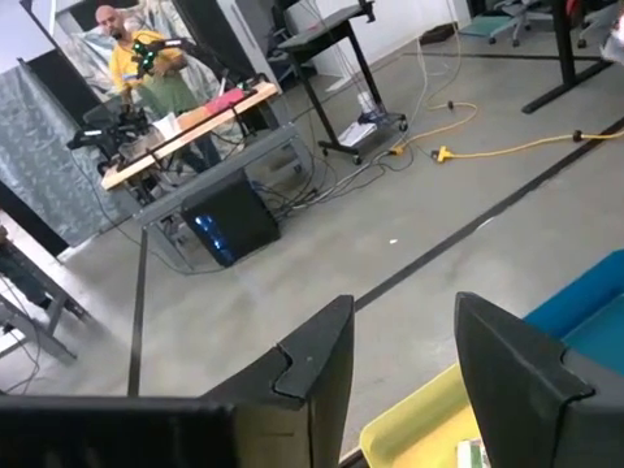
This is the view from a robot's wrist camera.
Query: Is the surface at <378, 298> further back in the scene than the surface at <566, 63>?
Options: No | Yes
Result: No
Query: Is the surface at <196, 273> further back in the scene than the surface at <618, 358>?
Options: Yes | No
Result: Yes
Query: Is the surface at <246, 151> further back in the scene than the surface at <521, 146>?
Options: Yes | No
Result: Yes
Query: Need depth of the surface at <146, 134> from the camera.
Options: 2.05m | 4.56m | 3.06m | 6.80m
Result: 3.06m
